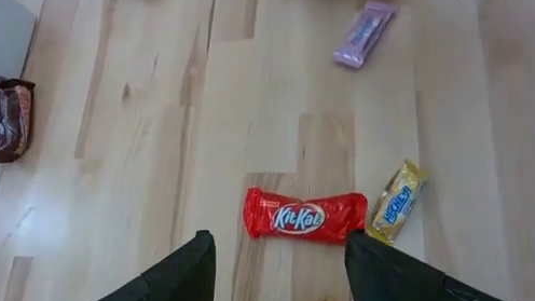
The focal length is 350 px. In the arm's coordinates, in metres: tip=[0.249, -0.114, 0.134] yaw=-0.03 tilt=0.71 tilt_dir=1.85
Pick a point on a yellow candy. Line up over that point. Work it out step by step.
Yellow candy: at (394, 206)
Going straight down, the gripper lands at: (317, 275)
Offset right in the image ≈ 0.054 m
Offset up in the image ≈ 0.043 m
Image right, in the arm's axes = (cos(yaw), sin(yaw)) = (cos(-0.03), sin(-0.03)) = (1.000, -0.030)
Image up, in the arm's axes = (-sin(yaw), cos(yaw)) = (0.030, 1.000)
Move = offset right × image right + offset up × image up = 0.054 × (1.000, -0.030) + 0.043 × (0.030, 1.000) = (0.055, 0.041) m
New position = tip + move = (0.249, -0.114) + (0.055, 0.041) = (0.304, -0.073) m
Length of the move = √(0.055² + 0.041²) = 0.069 m
Lined up before the move (within 0.02 m)? 0.069 ≥ 0.02, so no
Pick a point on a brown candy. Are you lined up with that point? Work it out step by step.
Brown candy: at (11, 91)
Going straight down, the gripper lands at: (317, 275)
Offset right in the image ≈ -0.295 m
Offset up in the image ≈ 0.184 m
Image right, in the arm's axes = (cos(yaw), sin(yaw)) = (cos(-0.03), sin(-0.03)) = (1.000, -0.030)
Image up, in the arm's axes = (-sin(yaw), cos(yaw)) = (0.030, 1.000)
Move = offset right × image right + offset up × image up = -0.295 × (1.000, -0.030) + 0.184 × (0.030, 1.000) = (-0.289, 0.193) m
New position = tip + move = (0.249, -0.114) + (-0.289, 0.193) = (-0.040, 0.079) m
Length of the move = √((-0.289)² + 0.193²) = 0.348 m
Lined up (within 0.02 m)? 0.348 ≥ 0.02, so no
